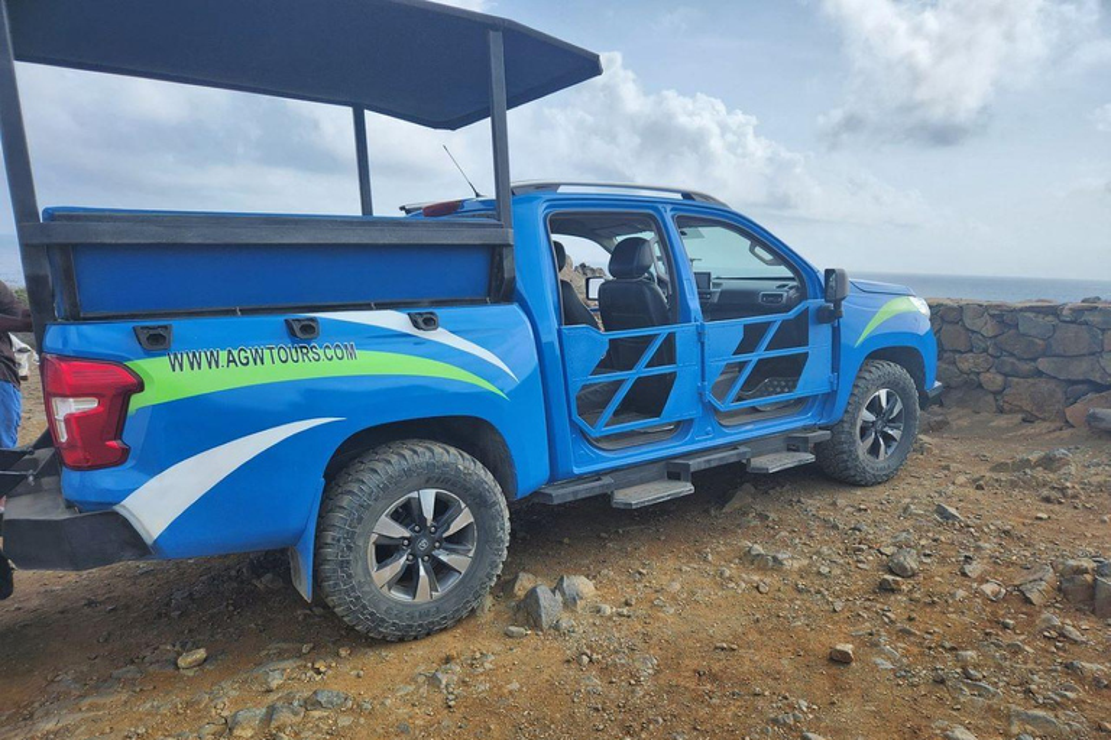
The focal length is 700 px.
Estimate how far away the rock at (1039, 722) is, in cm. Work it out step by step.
Edges: (1008, 720), (1069, 729)
Real span: about 20.9 cm
Span in pixels = sqrt((1069 - 1008)^2 + (729 - 720)^2) = 62 px
Distance from the camera = focal length * real span / span in pixels = 700 * 20.9 / 62 = 236.0 cm
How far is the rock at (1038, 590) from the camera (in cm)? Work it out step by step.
Edges: (1019, 590), (1053, 590)
Real span: about 15.9 cm
Span in pixels = 1053 - 1019 = 34 px
Distance from the camera = focal length * real span / span in pixels = 700 * 15.9 / 34 = 327.4 cm
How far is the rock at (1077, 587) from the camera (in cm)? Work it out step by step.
Edges: (1059, 589), (1094, 589)
Real span: about 16.1 cm
Span in pixels = 1094 - 1059 = 35 px
Distance from the camera = focal length * real span / span in pixels = 700 * 16.1 / 35 = 322.0 cm
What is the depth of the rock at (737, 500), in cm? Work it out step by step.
Edges: (751, 483), (727, 513)
Real span: about 25.5 cm
Span in pixels = sqrt((751 - 727)^2 + (513 - 483)^2) = 38 px
Distance from the camera = focal length * real span / span in pixels = 700 * 25.5 / 38 = 469.7 cm
